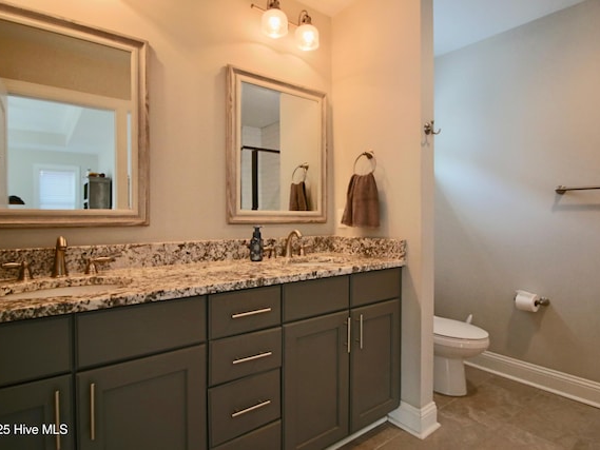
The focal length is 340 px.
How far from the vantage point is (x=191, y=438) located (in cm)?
117

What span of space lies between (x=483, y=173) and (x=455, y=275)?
843mm

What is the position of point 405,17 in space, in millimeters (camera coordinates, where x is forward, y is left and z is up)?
(1828, -573, 1126)

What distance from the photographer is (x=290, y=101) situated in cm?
209

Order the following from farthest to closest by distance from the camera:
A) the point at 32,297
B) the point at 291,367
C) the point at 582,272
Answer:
the point at 582,272 → the point at 291,367 → the point at 32,297

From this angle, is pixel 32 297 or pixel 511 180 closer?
pixel 32 297

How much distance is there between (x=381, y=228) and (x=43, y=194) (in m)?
1.63

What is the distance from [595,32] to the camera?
6.66 ft

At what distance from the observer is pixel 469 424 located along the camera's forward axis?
1.84 metres

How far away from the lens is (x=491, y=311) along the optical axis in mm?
2526

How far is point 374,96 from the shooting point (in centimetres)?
201

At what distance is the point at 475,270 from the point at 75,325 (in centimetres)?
259

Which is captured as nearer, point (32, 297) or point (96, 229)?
point (32, 297)

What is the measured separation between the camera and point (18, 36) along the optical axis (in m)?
1.37

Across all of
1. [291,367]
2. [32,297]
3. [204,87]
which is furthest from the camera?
[204,87]

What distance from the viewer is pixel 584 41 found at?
2.07 m

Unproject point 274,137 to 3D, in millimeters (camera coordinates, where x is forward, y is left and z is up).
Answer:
(2036, 149, 523)

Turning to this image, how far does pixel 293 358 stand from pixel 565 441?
1490mm

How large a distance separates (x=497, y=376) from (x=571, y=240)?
108cm

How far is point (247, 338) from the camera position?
50.5 inches

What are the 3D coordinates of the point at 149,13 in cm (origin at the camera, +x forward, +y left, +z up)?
(161, 70, 99)

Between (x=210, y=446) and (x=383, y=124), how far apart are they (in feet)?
5.75

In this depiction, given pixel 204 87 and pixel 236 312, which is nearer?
pixel 236 312
